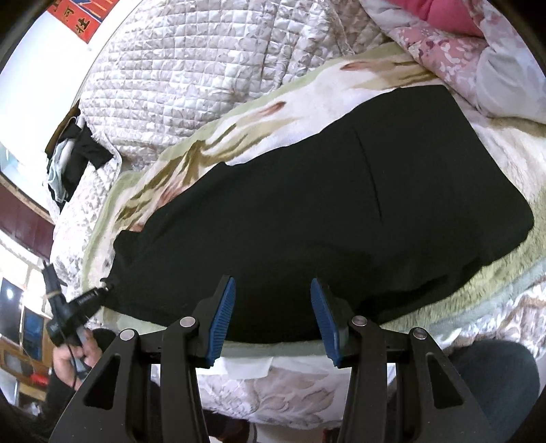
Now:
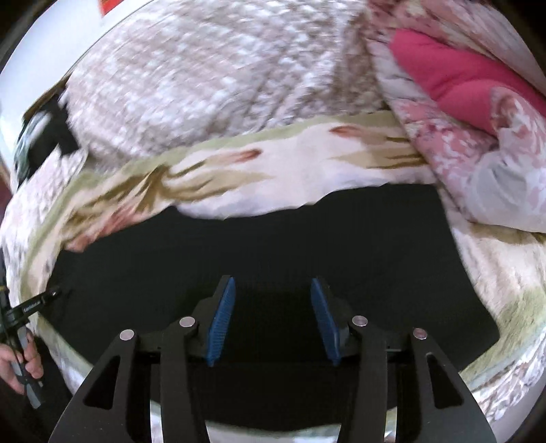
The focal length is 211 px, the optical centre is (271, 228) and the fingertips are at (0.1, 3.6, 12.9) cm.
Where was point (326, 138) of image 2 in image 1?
[339, 75]
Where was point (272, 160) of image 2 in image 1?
[296, 105]
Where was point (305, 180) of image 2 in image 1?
[329, 112]
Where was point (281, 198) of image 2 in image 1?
[312, 129]
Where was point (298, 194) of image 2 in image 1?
[326, 122]
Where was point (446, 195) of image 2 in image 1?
[460, 99]
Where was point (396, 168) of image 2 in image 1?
[409, 84]
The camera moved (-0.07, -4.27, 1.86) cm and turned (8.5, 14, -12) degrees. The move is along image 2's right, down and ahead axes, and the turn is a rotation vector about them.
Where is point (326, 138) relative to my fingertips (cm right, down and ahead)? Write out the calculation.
Match in image 1: (339, 75)
Lens distortion: too large to triangulate
Estimated depth ≈ 28.5 cm
Right of the camera ≈ 8.2 cm
Down from the camera ≈ -13.3 cm
Offset = (right, down, depth) - fingertips = (8.2, -13.3, 28.5) - (0.1, 3.6, 12.9) = (8.1, -16.9, 15.6) cm
Between the fingers? no
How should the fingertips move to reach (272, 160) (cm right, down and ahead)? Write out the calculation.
Match in image 1: (296, 105)
Lens distortion: too large to triangulate
Estimated depth ≈ 30.2 cm
Right of the camera ≈ 0.1 cm
Down from the camera ≈ -10.1 cm
Offset = (right, down, depth) - fingertips = (0.1, -10.1, 30.2) - (0.1, 3.6, 12.9) = (0.0, -13.7, 17.3) cm
Between the fingers? no
